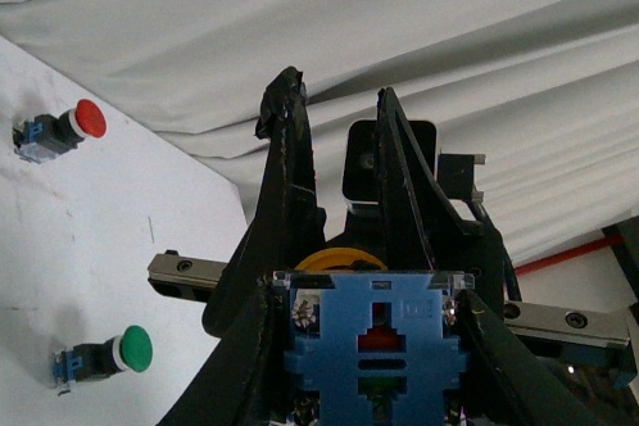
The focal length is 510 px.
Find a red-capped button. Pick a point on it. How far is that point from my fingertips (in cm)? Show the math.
Where the fingertips would meet: pixel (357, 287), depth ≈ 10.2 cm
Red-capped button: pixel (90, 118), depth ≈ 47.5 cm
Forward = object depth - fingertip depth = 47.5 - 10.2 = 37.3 cm
Right of the fingertips ≈ -21.6 cm
Down from the fingertips ≈ -7.8 cm
Distance = √(forward² + right² + down²) = √(37.3² + (-21.6)² + (-7.8)²) = 43.8 cm
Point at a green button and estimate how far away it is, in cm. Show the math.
Pixel: (136, 345)
Edges: (136, 326), (136, 370)
Apparent span = 370 - 326 = 44 px
True span ≈ 3.5 cm
Depth = focal length · true span / apparent span = 510 · 3.5 / 44 = 40.6 cm
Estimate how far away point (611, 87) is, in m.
0.885
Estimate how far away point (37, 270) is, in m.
0.446
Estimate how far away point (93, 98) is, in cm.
62.3
